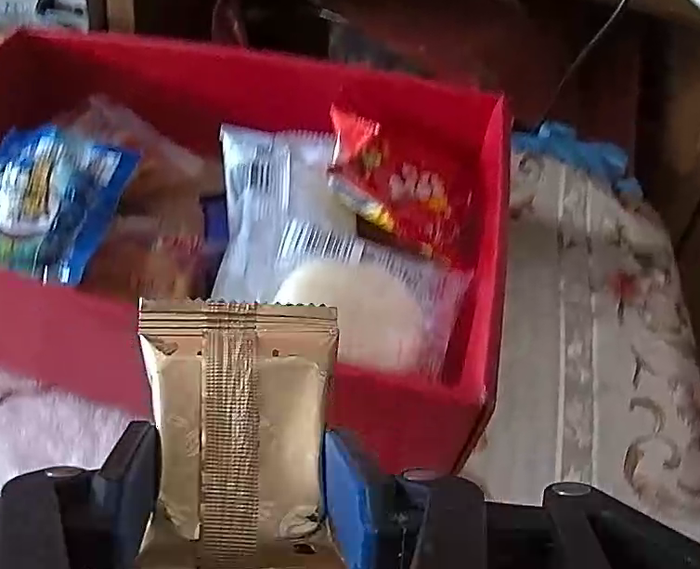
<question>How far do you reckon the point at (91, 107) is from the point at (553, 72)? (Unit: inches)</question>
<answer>12.6 in</answer>
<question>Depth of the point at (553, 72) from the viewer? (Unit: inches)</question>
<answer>18.8 in</answer>
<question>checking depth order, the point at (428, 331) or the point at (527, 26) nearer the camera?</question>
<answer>The point at (428, 331)</answer>
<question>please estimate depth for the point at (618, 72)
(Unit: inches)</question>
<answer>20.7 in</answer>
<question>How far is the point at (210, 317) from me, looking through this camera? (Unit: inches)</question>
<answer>5.7 in</answer>
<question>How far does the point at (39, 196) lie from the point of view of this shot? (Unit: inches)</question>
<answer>10.6 in</answer>
